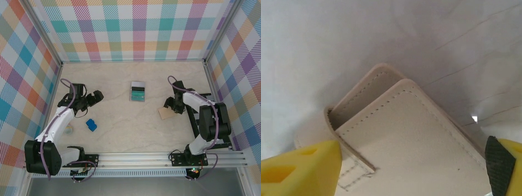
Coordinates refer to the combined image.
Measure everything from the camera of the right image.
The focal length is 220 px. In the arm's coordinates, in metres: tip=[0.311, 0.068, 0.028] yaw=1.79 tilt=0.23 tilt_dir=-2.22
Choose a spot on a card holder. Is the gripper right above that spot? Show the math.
Card holder: pixel (408, 129)
Where the gripper would land: (415, 146)
Error right in the picture ≈ -0.002 m
Error up in the picture ≈ 0.009 m
Picture right, in the arm's axes = (cos(yaw), sin(yaw)) = (cos(1.79), sin(1.79)) = (-0.217, 0.976)
Picture up, in the arm's axes = (-sin(yaw), cos(yaw)) = (-0.976, -0.217)
Move = error right × picture right + error up × picture up = -0.002 × (-0.217, 0.976) + 0.009 × (-0.976, -0.217) = (-0.008, -0.004) m
Target = tip + move = (0.311, 0.068) + (-0.008, -0.004) = (0.303, 0.064) m
Length of the move = √((-0.008)² + (-0.004)²) = 0.009 m
Lined up (within 0.02 m)? 0.009 < 0.02, so yes
